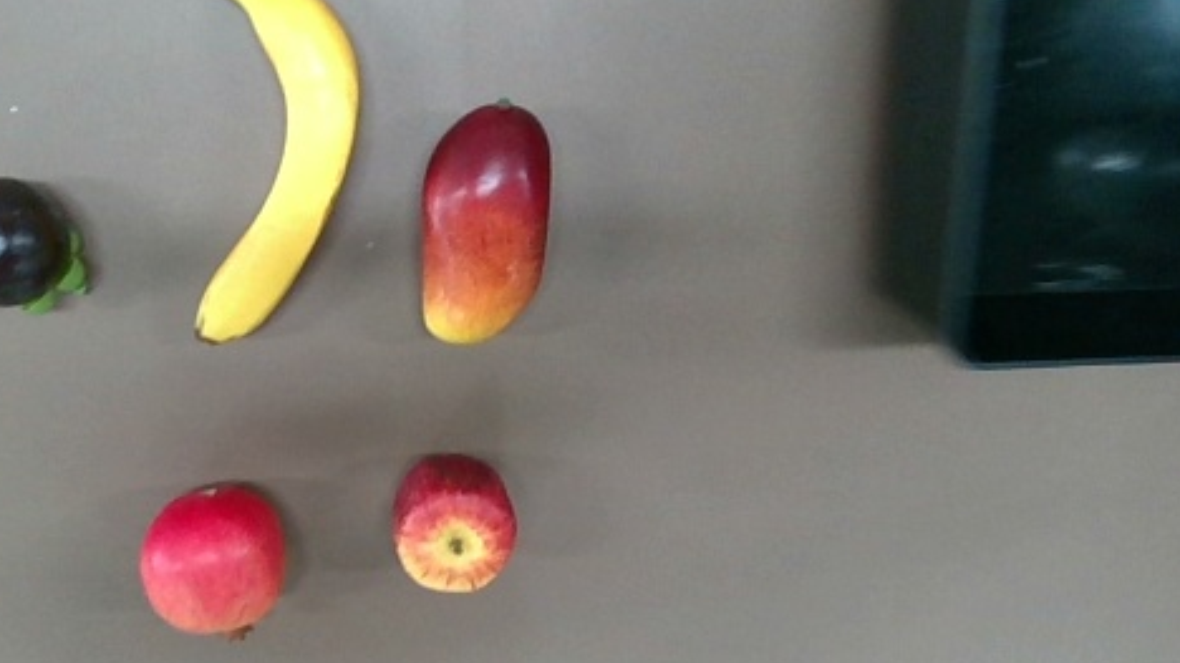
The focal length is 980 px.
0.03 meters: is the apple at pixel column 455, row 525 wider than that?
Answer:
Yes
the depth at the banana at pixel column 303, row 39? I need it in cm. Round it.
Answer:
Roughly 46 centimeters from the viewpoint.
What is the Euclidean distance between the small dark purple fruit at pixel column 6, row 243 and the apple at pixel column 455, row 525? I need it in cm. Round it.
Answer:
Roughly 26 centimeters.
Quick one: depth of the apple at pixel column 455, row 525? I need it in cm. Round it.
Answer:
It's roughly 51 centimeters from the lens.
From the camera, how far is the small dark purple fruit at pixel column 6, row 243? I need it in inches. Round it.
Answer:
The small dark purple fruit at pixel column 6, row 243 sits about 18 inches away.
